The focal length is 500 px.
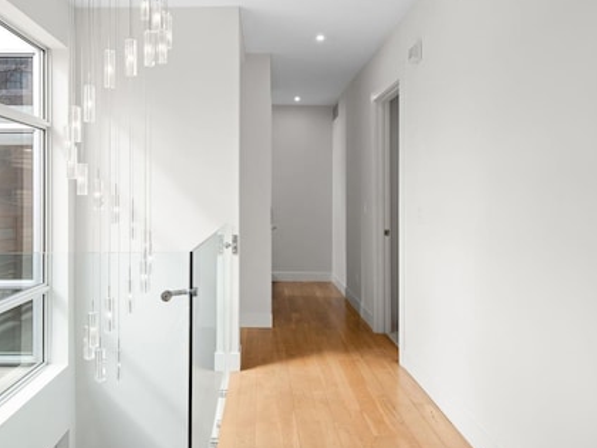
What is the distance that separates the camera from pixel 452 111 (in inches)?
114

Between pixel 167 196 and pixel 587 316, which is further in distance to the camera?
pixel 167 196

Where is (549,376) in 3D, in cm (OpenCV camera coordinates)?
(94, 57, 201)

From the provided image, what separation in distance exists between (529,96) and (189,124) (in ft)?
7.60

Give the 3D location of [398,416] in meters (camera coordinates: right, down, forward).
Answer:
(0.57, 1.11, 3.02)

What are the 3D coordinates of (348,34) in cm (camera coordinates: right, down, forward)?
(42, -159, 421)

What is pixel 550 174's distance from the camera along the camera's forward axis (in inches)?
77.1

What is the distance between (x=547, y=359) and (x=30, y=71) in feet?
10.9

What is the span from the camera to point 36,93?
10.7 feet

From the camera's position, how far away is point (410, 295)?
377 centimetres

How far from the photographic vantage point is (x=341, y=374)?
3710 millimetres

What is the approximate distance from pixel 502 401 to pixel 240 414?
1438 millimetres

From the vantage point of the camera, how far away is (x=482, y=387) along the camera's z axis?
2.56 m

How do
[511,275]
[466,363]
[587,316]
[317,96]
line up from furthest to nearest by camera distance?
[317,96]
[466,363]
[511,275]
[587,316]

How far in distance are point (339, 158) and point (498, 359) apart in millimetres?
4766

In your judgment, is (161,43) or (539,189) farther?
(161,43)

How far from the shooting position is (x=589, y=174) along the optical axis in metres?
1.74

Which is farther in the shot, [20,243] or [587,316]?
[20,243]

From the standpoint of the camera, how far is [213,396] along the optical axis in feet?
8.65

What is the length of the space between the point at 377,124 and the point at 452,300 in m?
2.33

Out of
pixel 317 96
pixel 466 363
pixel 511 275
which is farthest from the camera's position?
pixel 317 96

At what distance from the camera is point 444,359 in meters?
3.07

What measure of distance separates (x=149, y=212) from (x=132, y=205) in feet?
0.43
